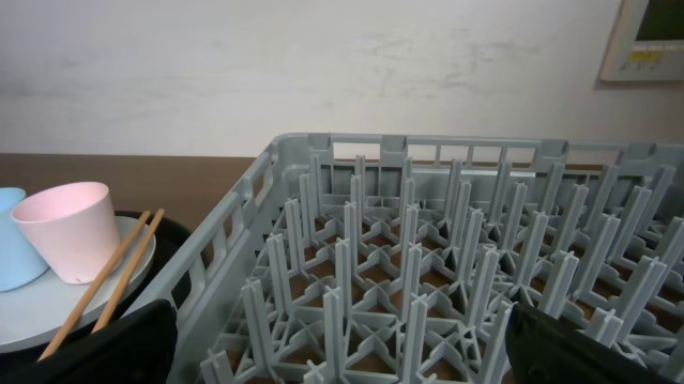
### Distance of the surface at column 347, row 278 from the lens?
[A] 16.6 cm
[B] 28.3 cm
[B] 28.3 cm

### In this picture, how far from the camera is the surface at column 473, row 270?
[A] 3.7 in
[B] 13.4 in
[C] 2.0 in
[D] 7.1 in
[B] 13.4 in

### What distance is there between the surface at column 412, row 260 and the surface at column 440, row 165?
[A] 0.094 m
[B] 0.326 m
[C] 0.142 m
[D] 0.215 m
[D] 0.215 m

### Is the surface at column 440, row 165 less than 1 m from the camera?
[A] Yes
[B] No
[A] Yes

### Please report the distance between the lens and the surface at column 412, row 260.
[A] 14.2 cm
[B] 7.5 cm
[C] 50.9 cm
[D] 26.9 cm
[D] 26.9 cm

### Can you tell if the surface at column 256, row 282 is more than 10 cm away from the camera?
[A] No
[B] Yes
[B] Yes

